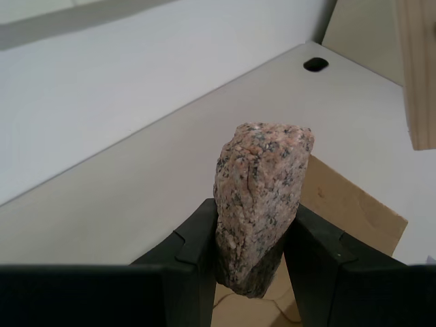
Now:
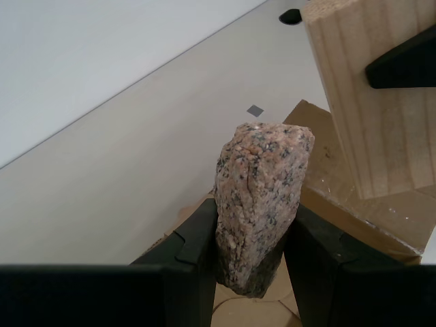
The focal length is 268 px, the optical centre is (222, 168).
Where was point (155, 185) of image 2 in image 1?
[186, 199]
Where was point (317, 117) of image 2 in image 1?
[315, 165]
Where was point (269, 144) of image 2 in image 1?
moved
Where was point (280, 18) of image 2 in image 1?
[304, 65]
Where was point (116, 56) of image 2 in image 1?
[166, 91]
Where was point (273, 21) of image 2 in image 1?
[297, 68]
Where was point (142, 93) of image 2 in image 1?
[181, 121]
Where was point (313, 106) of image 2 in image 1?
[313, 157]
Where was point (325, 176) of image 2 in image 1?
[317, 209]
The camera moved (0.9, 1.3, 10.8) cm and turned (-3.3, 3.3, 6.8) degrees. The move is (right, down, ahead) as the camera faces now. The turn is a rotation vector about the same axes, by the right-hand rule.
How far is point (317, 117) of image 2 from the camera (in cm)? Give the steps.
In image 1: (315, 165)
Lens distortion: small
Corrected for the turn = (315, 165) rotated by (3.3, -3.3, -6.8) degrees = (296, 140)
Shift in y = 140 - 117 = 23 px
Pixels from centre = 140 - 168 = -28 px
Depth = (focal length * move down - pixels from centre * move ahead) / shift = (268 * 1.3 - (-28) * 10.8) / 23 = (348.4 - (-302.4)) / 23 = 650.8 / 23 = 28.3 cm
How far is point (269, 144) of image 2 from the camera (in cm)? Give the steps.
In image 1: it moved, so can't triangulate
Depth: about 7.4 cm
